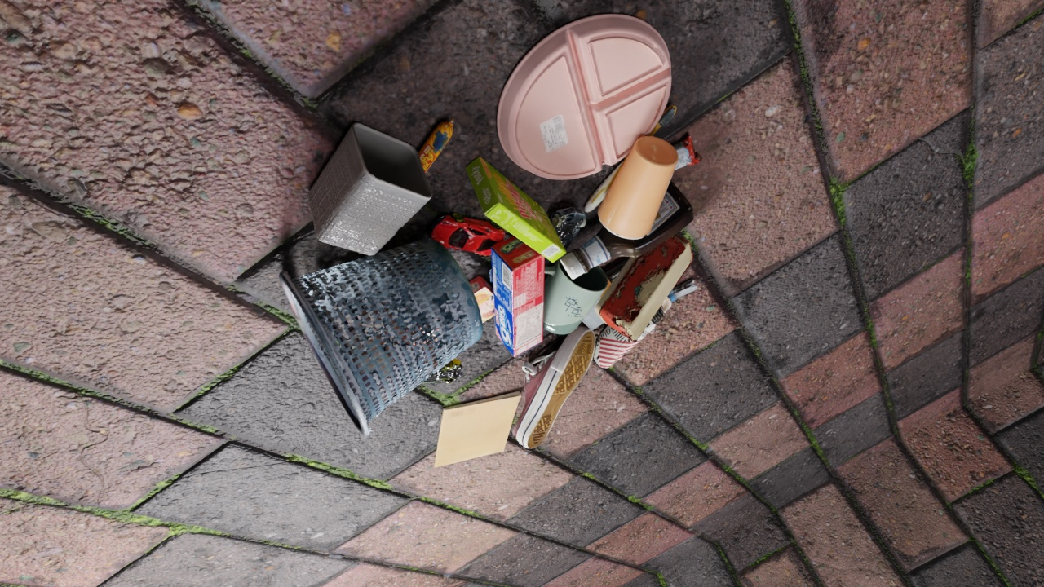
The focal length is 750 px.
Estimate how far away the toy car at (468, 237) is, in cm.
99.7
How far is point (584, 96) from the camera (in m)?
0.889
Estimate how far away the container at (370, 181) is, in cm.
84.1
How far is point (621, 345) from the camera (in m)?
1.265
